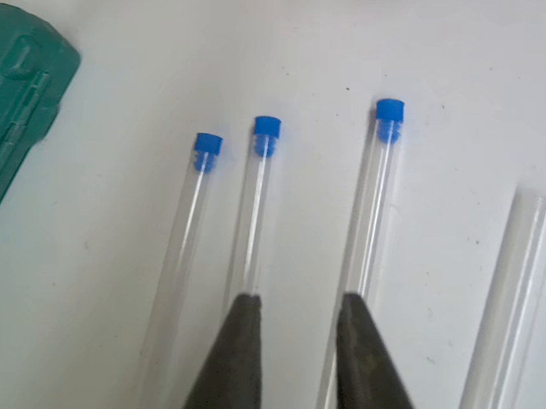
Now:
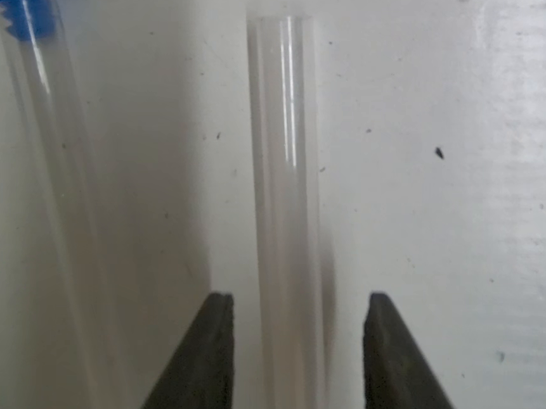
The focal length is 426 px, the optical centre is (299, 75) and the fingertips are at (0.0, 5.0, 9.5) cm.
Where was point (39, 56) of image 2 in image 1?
[388, 153]
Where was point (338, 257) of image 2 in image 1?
[531, 356]
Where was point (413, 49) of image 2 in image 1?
out of view
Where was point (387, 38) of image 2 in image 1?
out of view
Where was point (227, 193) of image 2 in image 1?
[471, 279]
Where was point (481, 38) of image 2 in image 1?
out of view
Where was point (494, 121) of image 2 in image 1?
out of view
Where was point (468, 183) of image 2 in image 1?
out of view
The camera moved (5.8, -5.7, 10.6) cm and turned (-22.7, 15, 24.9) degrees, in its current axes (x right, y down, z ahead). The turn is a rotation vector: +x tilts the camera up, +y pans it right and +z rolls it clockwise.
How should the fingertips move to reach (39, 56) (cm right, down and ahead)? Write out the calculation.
In image 1: (388, 153)
Lens distortion: small
With the camera's turn undone = (388, 153) rotated by (22.7, -15, -24.9) degrees = (265, -34)
Parallax in x = 265 − 39 = 226 px
Pixels from centre = 265 − 299 = -34 px
Depth = (focal length × move right − pixels from centre × move ahead) ÷ parallax = (426 × 5.8 − (-34) × 10.6) ÷ 226 = (2470.8 − (-360.4)) ÷ 226 = 2831.2 ÷ 226 = 12.5 cm
Right of the camera = (x − centre x) × depth ÷ focal length = (39 − 299) × 12.5 ÷ 426 = -7.6 cm
Down from the camera = (y − centre y) × depth ÷ focal length = (56 − 75) × 12.5 ÷ 426 = -0.6 cm
Offset = (right, down, depth) − fingertips = (-7.6, -0.6, 12.5) − (0.0, 5.0, 9.5) = (-7.6, -5.6, 3.0) cm
Between the fingers? no
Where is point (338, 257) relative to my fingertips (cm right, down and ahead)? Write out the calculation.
In image 1: (531, 356)
Lens distortion: small
With the camera's turn undone = (531, 356) rotated by (22.7, -15, -24.9) degrees = (429, 71)
Parallax in y = 71 − 257 = -186 px
Pixels from centre = 71 − 75 = -4 px
Depth = (focal length × move down − pixels from centre × move ahead) ÷ parallax = (426 × (-5.7) − (-4) × 10.6) ÷ (-186) = (-2428.2 − (-42.4)) ÷ (-186) = -2385.8 ÷ (-186) = 12.8 cm
Right of the camera ≈ 1.2 cm
Down from the camera ≈ 5.2 cm
Offset = (right, down, depth) − fingertips = (1.2, 5.2, 12.8) − (0.0, 5.0, 9.5) = (1.2, 0.2, 3.3) cm
Between the fingers? no
